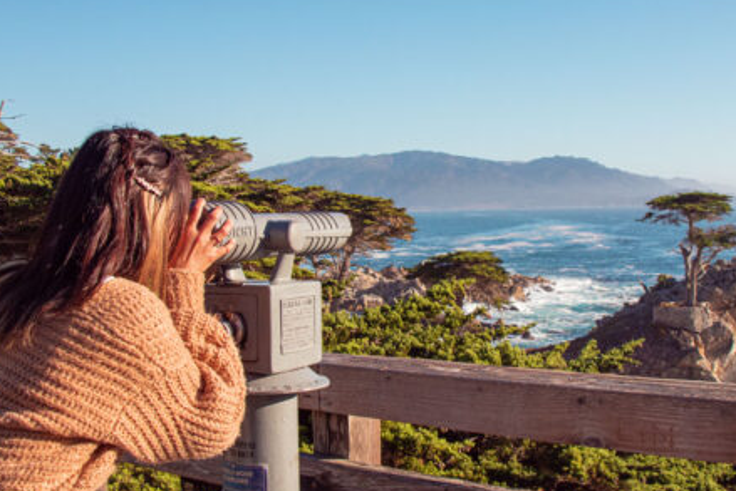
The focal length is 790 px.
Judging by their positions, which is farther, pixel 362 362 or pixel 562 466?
pixel 562 466

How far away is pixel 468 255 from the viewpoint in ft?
108

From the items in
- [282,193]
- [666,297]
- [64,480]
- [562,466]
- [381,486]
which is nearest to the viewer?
[64,480]

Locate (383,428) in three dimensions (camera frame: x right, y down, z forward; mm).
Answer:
(76, 896, 3895)

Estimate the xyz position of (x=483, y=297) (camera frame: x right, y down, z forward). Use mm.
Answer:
(5331, 2393, 36304)

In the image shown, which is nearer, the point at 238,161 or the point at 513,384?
the point at 513,384

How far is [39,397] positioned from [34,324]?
131 millimetres

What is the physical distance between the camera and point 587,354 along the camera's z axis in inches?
233

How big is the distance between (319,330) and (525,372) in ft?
2.08

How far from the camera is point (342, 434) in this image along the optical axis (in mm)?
2393

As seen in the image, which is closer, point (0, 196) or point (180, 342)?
point (180, 342)

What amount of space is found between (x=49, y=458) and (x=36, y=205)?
61.5 feet

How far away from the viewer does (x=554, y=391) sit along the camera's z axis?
1.99m

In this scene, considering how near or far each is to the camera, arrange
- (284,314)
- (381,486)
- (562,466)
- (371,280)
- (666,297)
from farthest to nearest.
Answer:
(371,280)
(666,297)
(562,466)
(381,486)
(284,314)

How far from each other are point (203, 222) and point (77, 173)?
0.84 ft

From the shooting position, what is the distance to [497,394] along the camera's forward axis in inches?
81.6

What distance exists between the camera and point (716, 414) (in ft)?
5.87

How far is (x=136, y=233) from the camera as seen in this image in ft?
5.04

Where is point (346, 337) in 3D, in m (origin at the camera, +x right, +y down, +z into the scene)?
(-0.15, 0.64, 5.55)

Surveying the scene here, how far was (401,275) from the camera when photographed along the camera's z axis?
4675 cm

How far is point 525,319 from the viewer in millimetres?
45337

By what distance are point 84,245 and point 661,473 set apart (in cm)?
349

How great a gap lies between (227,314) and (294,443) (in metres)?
0.39
